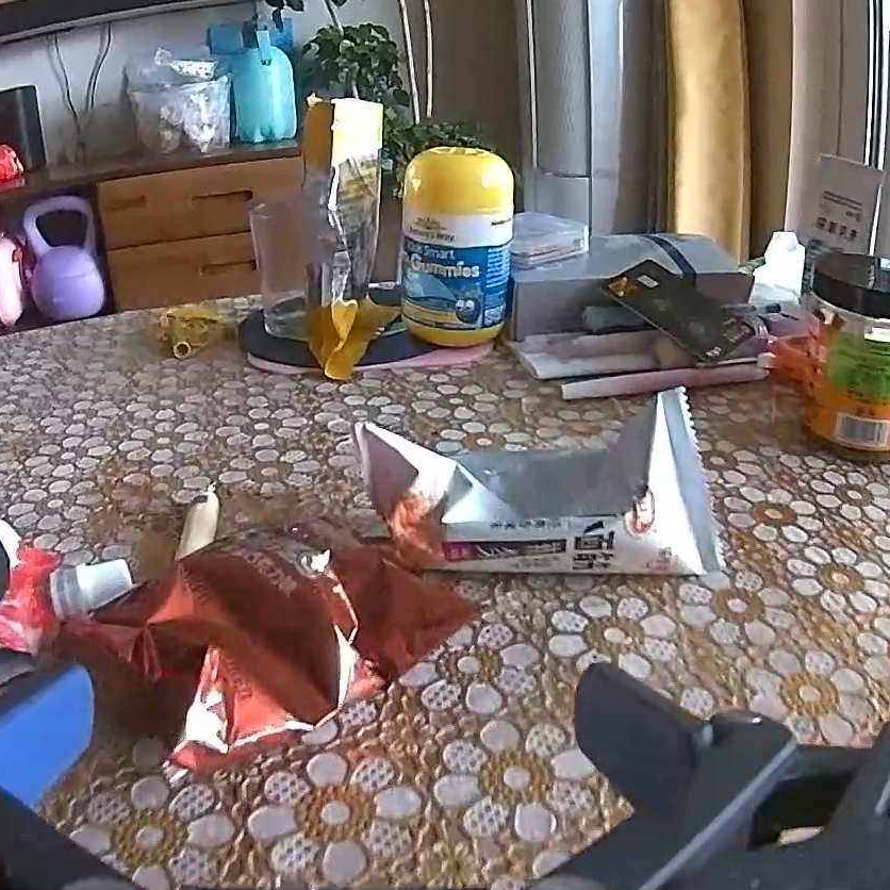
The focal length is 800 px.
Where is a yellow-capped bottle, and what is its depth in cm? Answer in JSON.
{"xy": [457, 195], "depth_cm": 38.8}
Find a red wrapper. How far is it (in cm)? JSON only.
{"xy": [261, 632], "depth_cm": 20.2}
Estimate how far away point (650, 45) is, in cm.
126.2
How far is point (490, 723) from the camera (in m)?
0.208
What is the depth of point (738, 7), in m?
1.126
